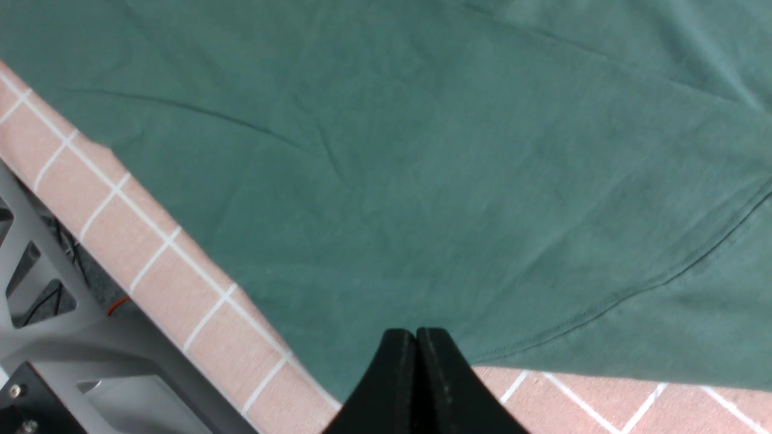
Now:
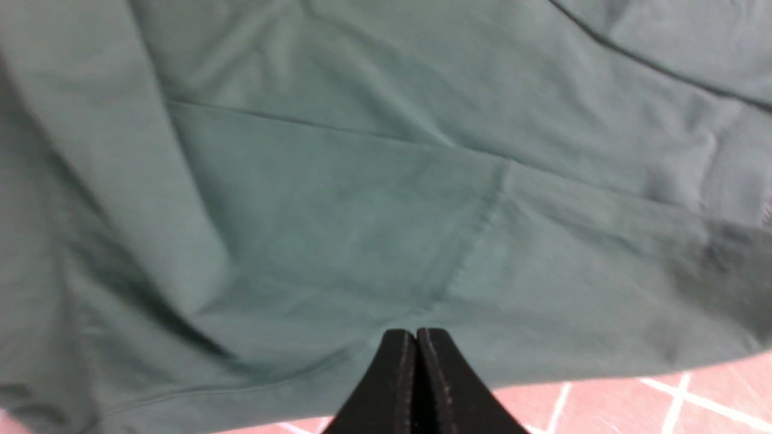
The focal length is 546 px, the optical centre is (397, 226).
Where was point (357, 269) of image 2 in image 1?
[608, 212]
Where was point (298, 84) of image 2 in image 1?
[593, 10]
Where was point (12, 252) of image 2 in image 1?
[286, 116]
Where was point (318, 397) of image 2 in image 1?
[537, 325]
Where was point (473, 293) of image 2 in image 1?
[734, 271]
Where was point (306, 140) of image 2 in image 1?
[587, 69]
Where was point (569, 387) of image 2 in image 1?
out of view
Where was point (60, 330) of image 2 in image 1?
[313, 196]
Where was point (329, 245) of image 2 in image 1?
[585, 182]
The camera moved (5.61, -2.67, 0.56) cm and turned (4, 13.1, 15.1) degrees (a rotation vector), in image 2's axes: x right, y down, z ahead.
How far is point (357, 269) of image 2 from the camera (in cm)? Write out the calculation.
In image 1: (608, 212)
Lens distortion: small
With the camera's turn undone = (608, 212) rotated by (-4, -13.1, -15.1) degrees = (470, 214)
Shift in x = 470 - 357 = 113 px
Pixels from centre = 470 - 397 = 73 px
Depth = (focal length * move right - pixels from centre * move ahead) / shift = (546 * 5.61 - 73 * 0.56) / 113 = (3063.06 - 40.88) / 113 = 3022.18 / 113 = 26.7 cm
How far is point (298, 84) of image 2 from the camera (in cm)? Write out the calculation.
In image 1: (593, 10)
Lens distortion: small
With the camera's turn undone = (593, 10) rotated by (-4, -13.1, -15.1) degrees = (406, 36)
Shift in x = 406 - 298 = 108 px
Pixels from centre = 406 - 397 = 9 px
Depth = (focal length * move right - pixels from centre * move ahead) / shift = (546 * 5.61 - 9 * 0.56) / 108 = (3063.06 - 5.04) / 108 = 3058.02 / 108 = 28.3 cm
